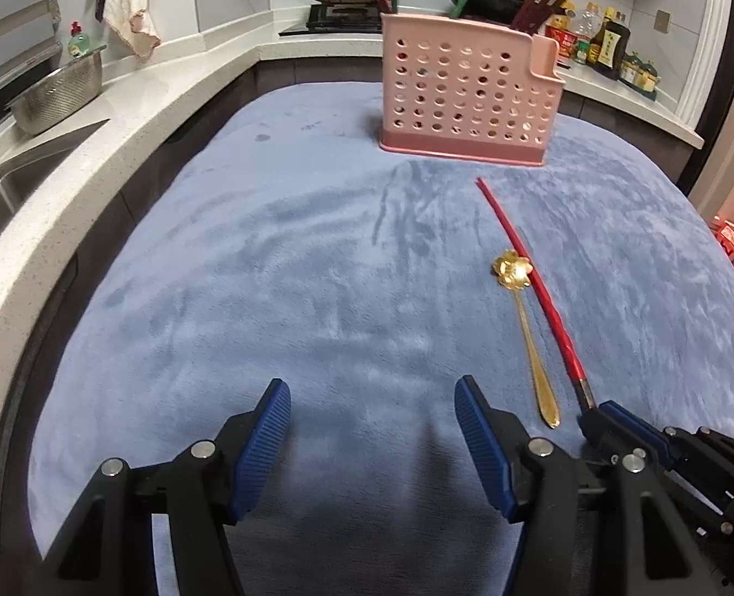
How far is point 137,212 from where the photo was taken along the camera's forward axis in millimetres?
328

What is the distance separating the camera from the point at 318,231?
23.8 centimetres

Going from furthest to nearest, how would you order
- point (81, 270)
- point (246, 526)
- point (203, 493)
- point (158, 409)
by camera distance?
point (81, 270) > point (158, 409) > point (246, 526) > point (203, 493)

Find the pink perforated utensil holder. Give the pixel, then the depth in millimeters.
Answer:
[465, 95], 264 millimeters

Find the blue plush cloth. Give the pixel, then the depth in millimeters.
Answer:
[272, 277], 210 millimeters

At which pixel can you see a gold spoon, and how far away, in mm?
(526,322), 194 mm

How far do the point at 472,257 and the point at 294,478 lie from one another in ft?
0.586

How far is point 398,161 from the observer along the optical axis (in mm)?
303

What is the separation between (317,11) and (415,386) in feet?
3.217

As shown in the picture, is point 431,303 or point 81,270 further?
point 81,270

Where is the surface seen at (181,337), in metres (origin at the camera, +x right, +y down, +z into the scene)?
(-0.111, 0.024, 0.179)

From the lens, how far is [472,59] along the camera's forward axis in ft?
0.769

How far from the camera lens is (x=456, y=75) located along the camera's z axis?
0.250 m

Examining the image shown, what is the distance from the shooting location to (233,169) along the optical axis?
0.300 meters

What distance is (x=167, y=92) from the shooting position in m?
0.365

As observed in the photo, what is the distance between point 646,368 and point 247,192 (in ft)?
1.133

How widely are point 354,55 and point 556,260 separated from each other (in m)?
0.637

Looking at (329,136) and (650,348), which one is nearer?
(650,348)

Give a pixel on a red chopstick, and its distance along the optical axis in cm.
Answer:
(546, 300), 20.0 cm

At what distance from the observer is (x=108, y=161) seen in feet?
0.802

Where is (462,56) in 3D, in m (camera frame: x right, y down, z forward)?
(0.084, -0.215, 0.234)
